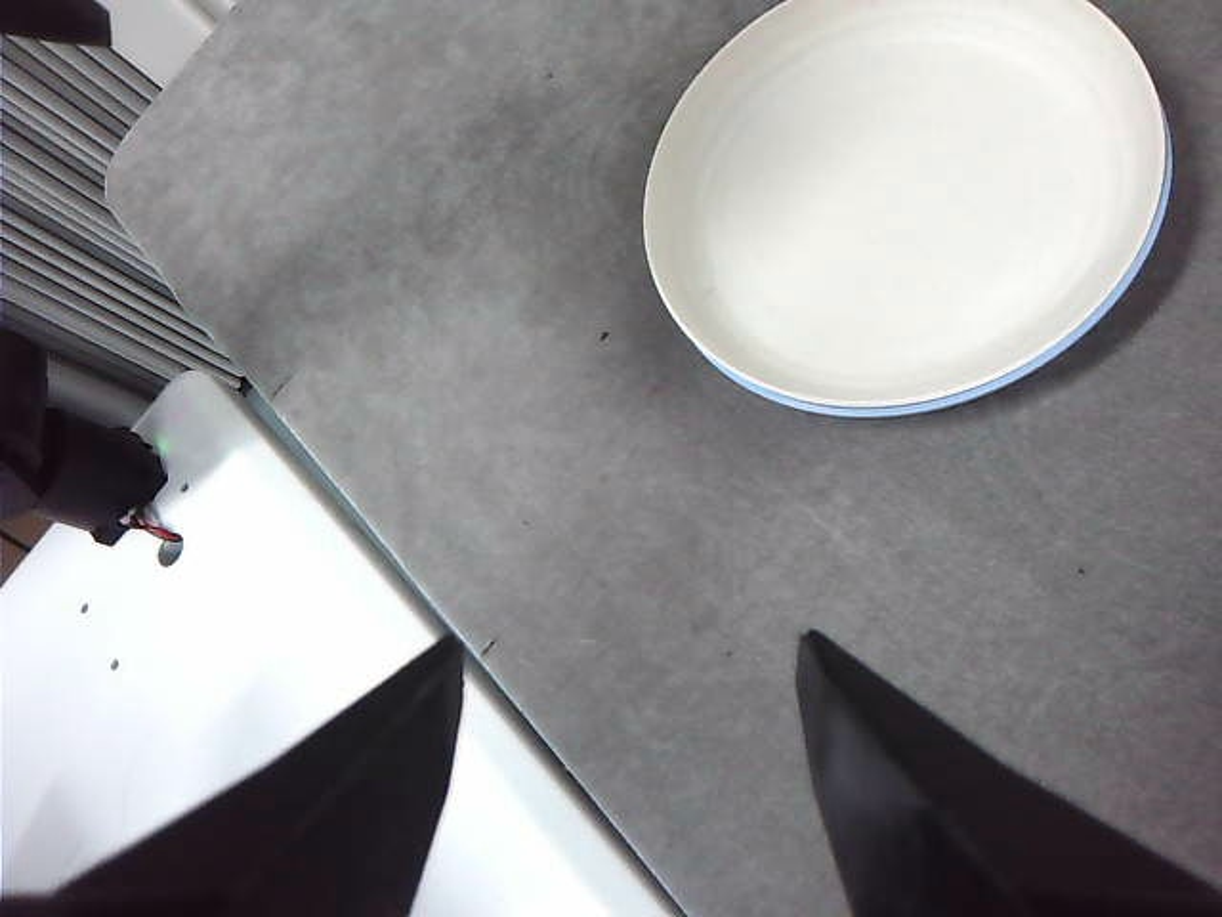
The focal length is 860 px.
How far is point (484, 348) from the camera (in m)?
0.451
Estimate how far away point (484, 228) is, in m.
0.481
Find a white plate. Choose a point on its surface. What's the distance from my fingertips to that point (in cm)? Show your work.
Where the fingertips would meet: at (633, 662), depth ≈ 12.3 cm
White plate: at (905, 195), depth ≈ 37.0 cm
Forward = object depth − fingertip depth = 37.0 − 12.3 = 24.7 cm
Right of the fingertips ≈ 11.9 cm
Down from the fingertips ≈ -14.1 cm
Total distance = √(forward² + right² + down²) = √(24.7² + 11.9² + (-14.1)²) = 30.8 cm
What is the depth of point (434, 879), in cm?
36.1
